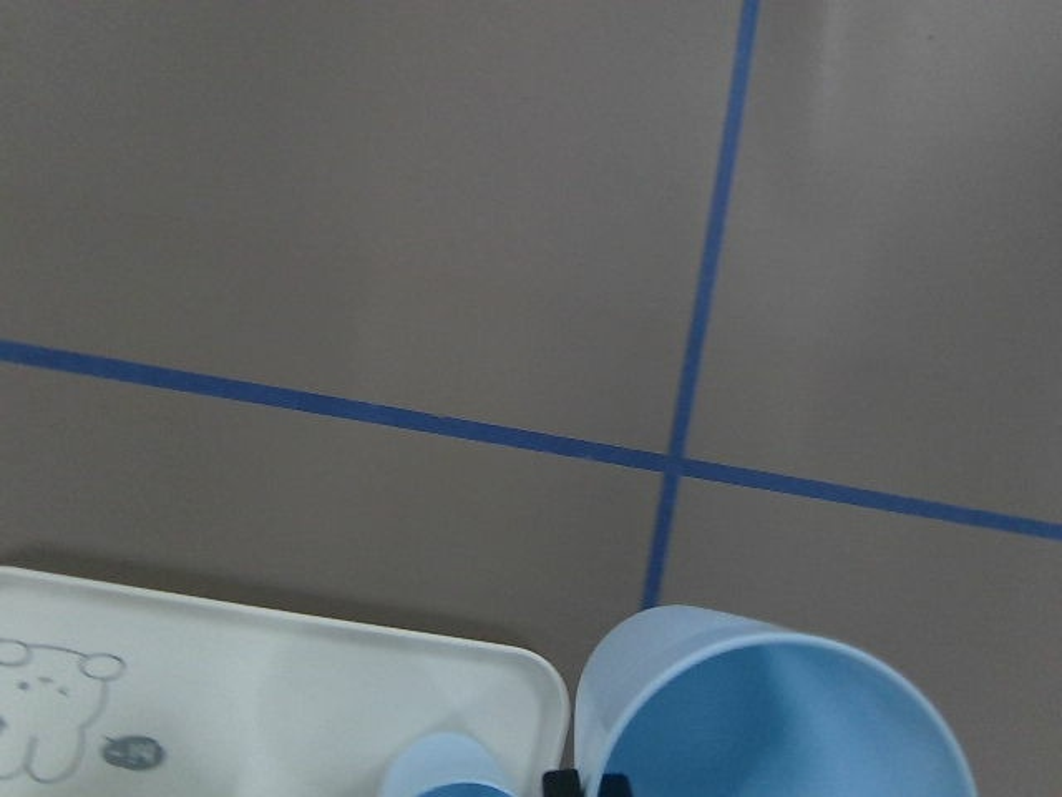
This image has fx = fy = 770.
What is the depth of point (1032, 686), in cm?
46.8
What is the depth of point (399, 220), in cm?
40.5
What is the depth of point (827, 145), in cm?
45.5
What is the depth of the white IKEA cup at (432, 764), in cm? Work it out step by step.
True size ~ 5.5 cm
Opposite edges: (390, 764), (498, 764)
Size in pixels = 498 - 390 = 108 px
Depth = focal length * true size / size in pixels = 770 * 5.5 / 108 = 39.2 cm
